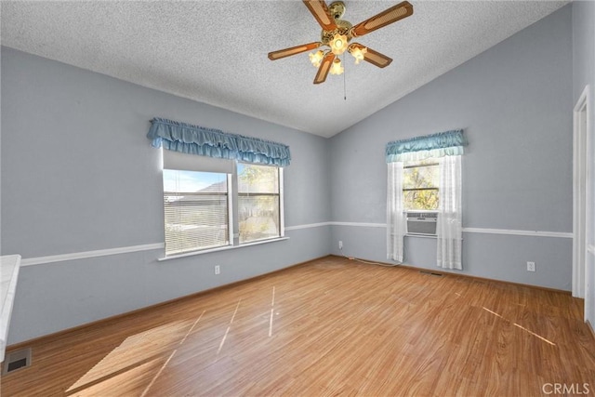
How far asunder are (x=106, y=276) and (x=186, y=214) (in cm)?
110

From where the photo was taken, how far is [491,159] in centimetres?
389

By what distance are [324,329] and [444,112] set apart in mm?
3898

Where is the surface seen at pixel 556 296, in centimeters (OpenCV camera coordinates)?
(328, 124, 330)

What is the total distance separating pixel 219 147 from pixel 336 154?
9.23 feet

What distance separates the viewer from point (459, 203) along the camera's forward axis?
4.12 metres

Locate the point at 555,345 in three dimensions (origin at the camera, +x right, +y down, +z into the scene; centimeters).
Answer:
(219, 125, 221)

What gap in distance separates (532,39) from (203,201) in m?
5.07

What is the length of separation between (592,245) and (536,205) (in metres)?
1.45

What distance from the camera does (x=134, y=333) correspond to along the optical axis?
2.58 metres

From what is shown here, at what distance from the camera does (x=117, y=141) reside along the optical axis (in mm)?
2926

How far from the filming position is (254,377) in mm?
1909

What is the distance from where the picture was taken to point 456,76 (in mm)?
4207

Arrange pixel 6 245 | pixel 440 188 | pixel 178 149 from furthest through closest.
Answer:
1. pixel 440 188
2. pixel 178 149
3. pixel 6 245

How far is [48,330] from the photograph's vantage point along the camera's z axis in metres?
2.50

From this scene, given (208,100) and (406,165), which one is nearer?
(208,100)

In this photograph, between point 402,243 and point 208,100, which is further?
point 402,243

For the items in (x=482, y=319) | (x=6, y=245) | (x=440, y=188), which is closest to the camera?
(x=6, y=245)

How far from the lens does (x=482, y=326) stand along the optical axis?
2.58 metres

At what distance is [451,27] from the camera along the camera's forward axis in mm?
3264

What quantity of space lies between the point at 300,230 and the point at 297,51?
11.3ft

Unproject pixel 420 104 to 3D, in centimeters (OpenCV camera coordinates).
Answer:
(216, -165, 457)
